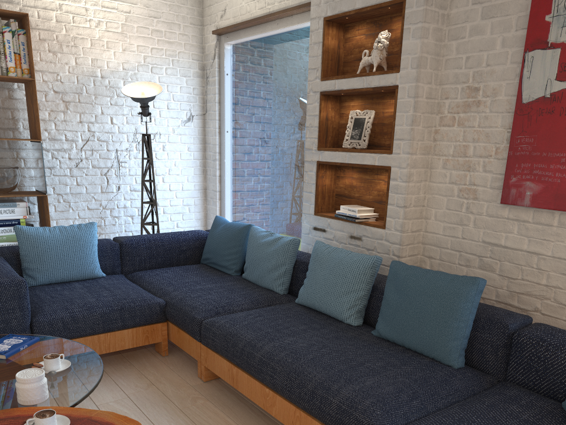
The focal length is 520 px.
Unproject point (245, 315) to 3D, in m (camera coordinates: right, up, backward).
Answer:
(-0.22, -0.59, -2.91)

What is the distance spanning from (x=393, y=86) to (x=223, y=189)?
243cm

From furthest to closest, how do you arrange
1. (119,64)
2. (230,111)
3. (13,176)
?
(230,111) > (119,64) > (13,176)

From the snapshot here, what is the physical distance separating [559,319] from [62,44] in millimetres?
4153

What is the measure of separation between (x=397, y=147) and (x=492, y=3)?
32.2 inches

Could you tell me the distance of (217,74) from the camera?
5.06 metres

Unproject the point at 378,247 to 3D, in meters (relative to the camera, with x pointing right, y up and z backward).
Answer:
(0.59, -0.22, -3.22)

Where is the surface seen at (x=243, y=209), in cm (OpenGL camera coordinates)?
(-37, 2, -499)

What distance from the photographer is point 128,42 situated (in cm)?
479

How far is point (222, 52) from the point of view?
5006 millimetres

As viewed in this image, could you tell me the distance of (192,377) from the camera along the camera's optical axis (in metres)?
3.00

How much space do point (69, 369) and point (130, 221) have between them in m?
2.89

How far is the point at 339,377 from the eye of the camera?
2.12 meters

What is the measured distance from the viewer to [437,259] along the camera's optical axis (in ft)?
10.0

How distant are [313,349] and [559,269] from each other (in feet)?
4.13

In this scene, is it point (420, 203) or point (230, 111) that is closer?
point (420, 203)

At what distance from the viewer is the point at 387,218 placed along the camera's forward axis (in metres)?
3.15

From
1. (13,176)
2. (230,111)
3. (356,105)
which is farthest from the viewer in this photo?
(230,111)

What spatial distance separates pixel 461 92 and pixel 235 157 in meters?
2.54

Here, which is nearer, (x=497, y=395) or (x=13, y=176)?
(x=497, y=395)

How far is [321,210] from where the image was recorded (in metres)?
3.72

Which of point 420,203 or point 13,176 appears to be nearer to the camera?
point 420,203

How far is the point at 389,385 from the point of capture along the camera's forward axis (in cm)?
205
